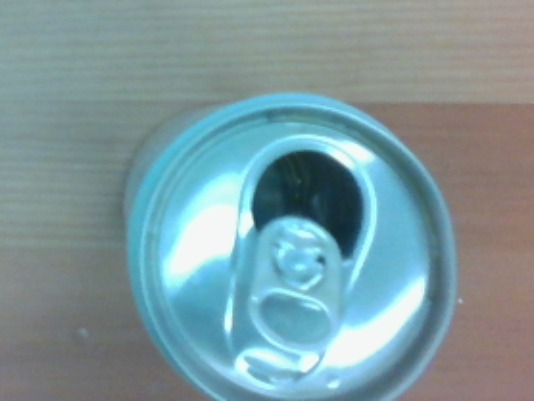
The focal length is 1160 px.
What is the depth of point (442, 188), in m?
0.340
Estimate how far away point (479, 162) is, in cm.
34.1
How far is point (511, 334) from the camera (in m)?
0.338
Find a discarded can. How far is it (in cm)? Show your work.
Pixel: (292, 254)
Endpoints: (129, 271), (453, 249)
Apparent size = √((453 - 129)² + (271 - 249)²) = 325 px
Physical size ≈ 5.6 cm
Distance from the camera = focal length · physical size / apparent size = 1160 · 5.6 / 325 = 20.0 cm
